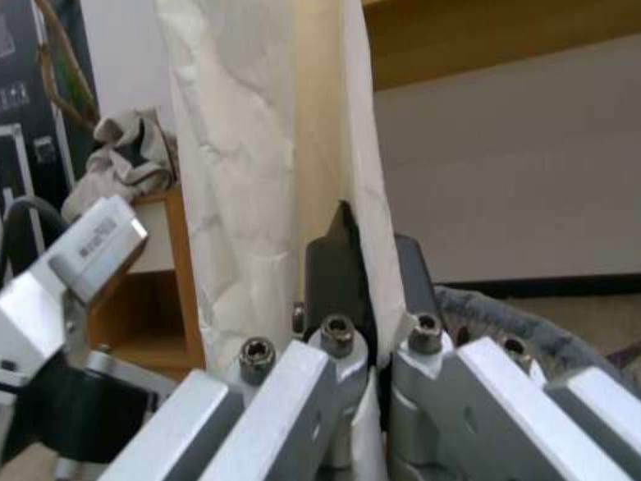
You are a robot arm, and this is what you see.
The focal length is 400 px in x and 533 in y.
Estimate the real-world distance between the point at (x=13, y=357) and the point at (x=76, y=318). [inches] ~1.3 inches
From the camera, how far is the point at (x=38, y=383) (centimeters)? ~17.3 centimeters
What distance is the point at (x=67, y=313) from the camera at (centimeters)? ~20.2 centimeters
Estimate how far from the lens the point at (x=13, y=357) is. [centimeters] ~17.2 centimeters
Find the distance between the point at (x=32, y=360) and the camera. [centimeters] ~17.3 centimeters
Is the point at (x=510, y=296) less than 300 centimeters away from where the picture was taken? yes
